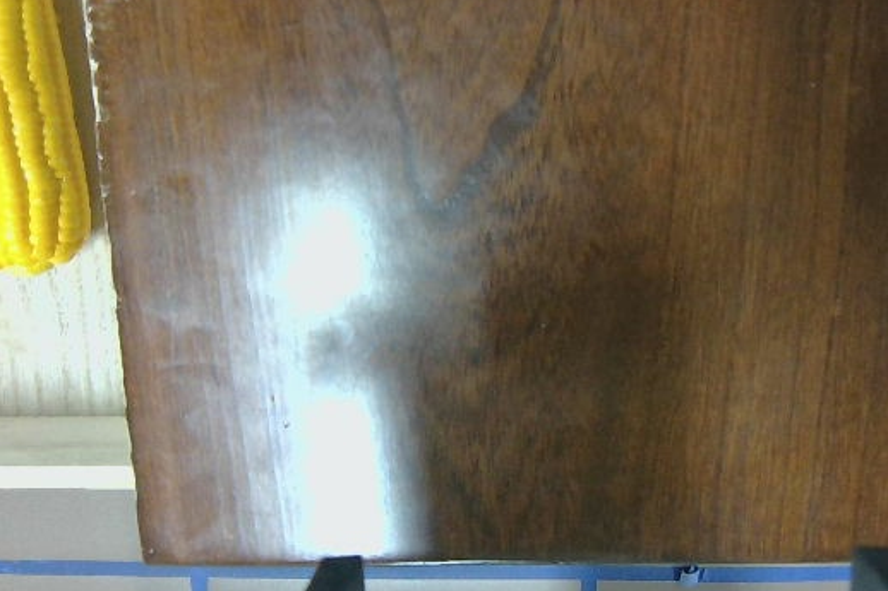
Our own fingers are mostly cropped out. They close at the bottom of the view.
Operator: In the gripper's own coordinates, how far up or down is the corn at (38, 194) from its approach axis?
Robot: 7.5 cm up.
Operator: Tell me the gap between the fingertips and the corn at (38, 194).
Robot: About 25.1 cm.
